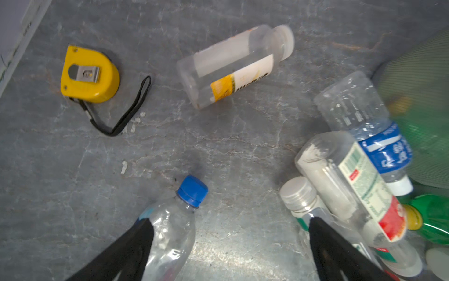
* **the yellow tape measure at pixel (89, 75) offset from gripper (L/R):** 0.163 m left
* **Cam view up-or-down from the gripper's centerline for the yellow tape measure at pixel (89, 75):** up
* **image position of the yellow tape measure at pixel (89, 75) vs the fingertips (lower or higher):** higher
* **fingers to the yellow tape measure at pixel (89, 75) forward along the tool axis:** 0.137 m
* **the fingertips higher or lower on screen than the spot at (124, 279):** higher
